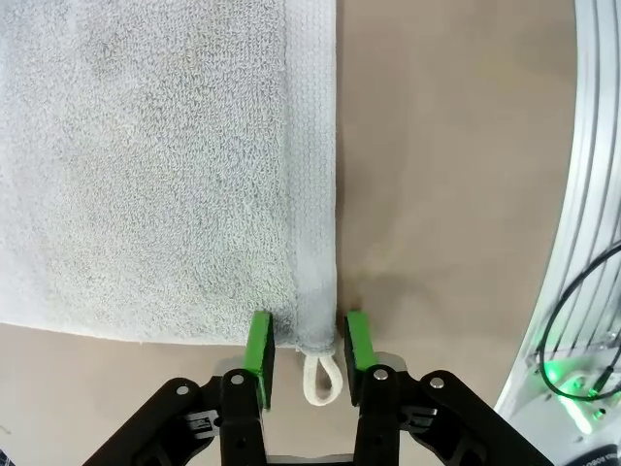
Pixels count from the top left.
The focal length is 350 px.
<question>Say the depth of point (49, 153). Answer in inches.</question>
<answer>5.1 in</answer>
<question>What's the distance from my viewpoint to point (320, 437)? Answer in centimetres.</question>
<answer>19.3 cm</answer>
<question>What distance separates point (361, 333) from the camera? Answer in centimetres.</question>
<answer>12.9 cm</answer>
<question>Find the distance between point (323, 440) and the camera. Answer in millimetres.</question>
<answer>195 mm</answer>
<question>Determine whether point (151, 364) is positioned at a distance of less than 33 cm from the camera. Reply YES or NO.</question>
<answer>YES</answer>
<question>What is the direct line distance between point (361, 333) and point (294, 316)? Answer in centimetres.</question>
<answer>3.7 cm</answer>
